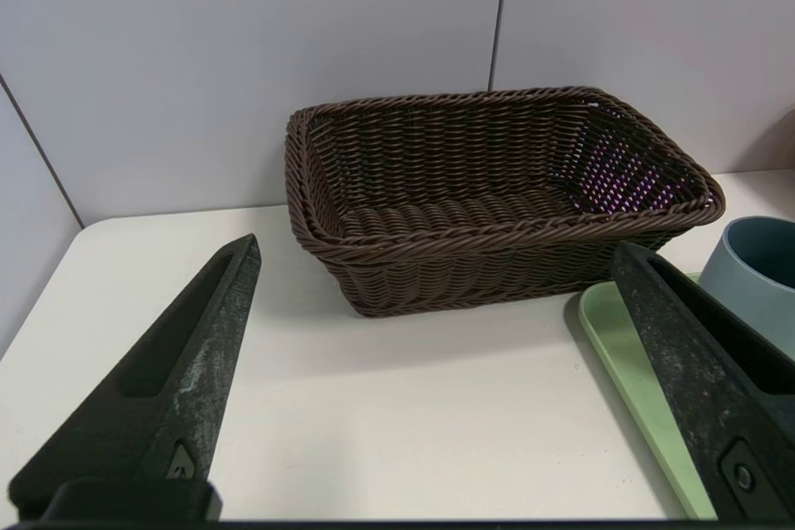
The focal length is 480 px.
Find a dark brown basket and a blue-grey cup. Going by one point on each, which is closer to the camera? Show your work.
Dark brown basket: at (469, 196), depth ≈ 47.3 cm
Blue-grey cup: at (787, 296), depth ≈ 24.5 cm
Comparison: 24.5 < 47.3
Answer: blue-grey cup
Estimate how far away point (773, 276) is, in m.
0.30
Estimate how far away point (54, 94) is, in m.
0.38
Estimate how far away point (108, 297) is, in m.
0.39
